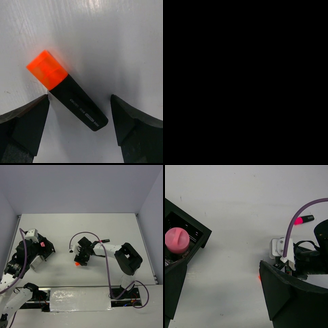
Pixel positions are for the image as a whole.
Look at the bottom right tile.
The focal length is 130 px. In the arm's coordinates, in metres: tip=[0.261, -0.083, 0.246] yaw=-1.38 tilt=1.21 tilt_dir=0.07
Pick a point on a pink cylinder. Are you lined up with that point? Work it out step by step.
Pink cylinder: at (177, 239)
Spot straight below the gripper: (200, 279)
Gap right in the picture: about -0.058 m
Gap up in the picture: about 0.049 m
Picture right, in the arm's axes = (cos(yaw), sin(yaw)) = (cos(-1.38), sin(-1.38)) = (0.190, -0.982)
Picture up, in the arm's axes = (-sin(yaw), cos(yaw)) = (0.982, 0.190)
Move = gap right * picture right + gap up * picture up = -0.058 * (0.190, -0.982) + 0.049 * (0.982, 0.190) = (0.037, 0.066) m
Target = tip + move = (0.261, -0.083) + (0.037, 0.066) = (0.298, -0.017) m
Length of the move = sqrt(0.037^2 + 0.066^2) = 0.076 m
Lined up (within 0.02 m)? 0.076 >= 0.02, so no
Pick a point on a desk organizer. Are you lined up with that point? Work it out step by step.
Desk organizer: at (205, 234)
Spot straight below the gripper: (200, 279)
Gap right in the picture: about -0.008 m, ignoring height (the point only appears right of the landing spot because of the viewpoint)
Gap up in the picture: about 0.075 m
Picture right, in the arm's axes = (cos(yaw), sin(yaw)) = (cos(-1.38), sin(-1.38)) = (0.190, -0.982)
Picture up, in the arm's axes = (-sin(yaw), cos(yaw)) = (0.982, 0.190)
Move = gap right * picture right + gap up * picture up = -0.008 * (0.190, -0.982) + 0.075 * (0.982, 0.190) = (0.072, 0.022) m
Target = tip + move = (0.261, -0.083) + (0.072, 0.022) = (0.333, -0.061) m
Length of the move = sqrt(0.072^2 + 0.022^2) = 0.075 m
Lined up (within 0.02 m)? 0.075 >= 0.02, so no
